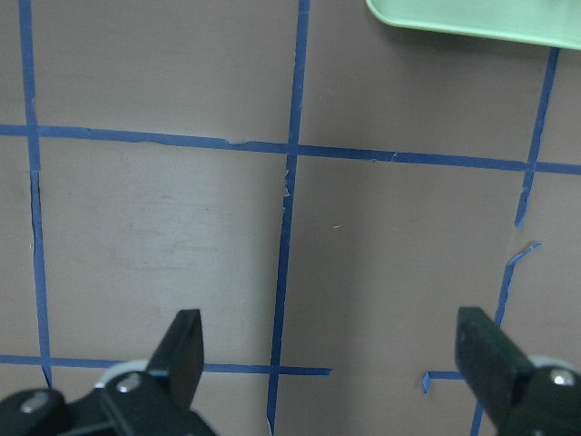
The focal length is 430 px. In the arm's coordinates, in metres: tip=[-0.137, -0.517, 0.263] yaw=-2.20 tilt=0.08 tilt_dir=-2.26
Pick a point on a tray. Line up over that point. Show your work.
Tray: pixel (472, 19)
Spot straight below the gripper: (293, 200)
Offset right in the image: about 0.166 m
Offset up in the image: about 0.163 m
Image right, in the arm's axes = (cos(yaw), sin(yaw)) = (cos(-2.20), sin(-2.20)) = (-0.589, -0.808)
Image up, in the arm's axes = (-sin(yaw), cos(yaw)) = (0.808, -0.589)
Move = offset right * image right + offset up * image up = 0.166 * (-0.589, -0.808) + 0.163 * (0.808, -0.589) = (0.034, -0.230) m
Goal = tip + move = (-0.137, -0.517) + (0.034, -0.230) = (-0.103, -0.747) m
Length of the move = sqrt(0.034^2 + (-0.230)^2) = 0.232 m
Already lined up (within 0.02 m)? 0.232 >= 0.02, so no
